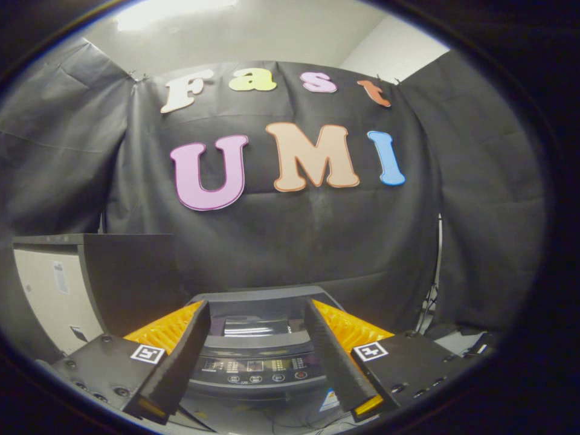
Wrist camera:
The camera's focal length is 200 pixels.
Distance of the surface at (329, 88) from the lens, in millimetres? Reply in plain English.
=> Along the camera's viewing axis, the surface at (329, 88) is 662 millimetres out.
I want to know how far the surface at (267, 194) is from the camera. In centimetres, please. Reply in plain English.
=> The surface at (267, 194) appears at a camera distance of 57.5 centimetres.
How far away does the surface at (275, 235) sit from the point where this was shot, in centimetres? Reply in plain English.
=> The distance from the camera to the surface at (275, 235) is 57.4 centimetres.
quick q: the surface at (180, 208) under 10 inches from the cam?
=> No
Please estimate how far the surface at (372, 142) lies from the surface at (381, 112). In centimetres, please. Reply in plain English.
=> Measured point to point, the surface at (372, 142) and the surface at (381, 112) are 22.9 centimetres apart.
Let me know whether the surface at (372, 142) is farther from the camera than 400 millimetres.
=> Yes
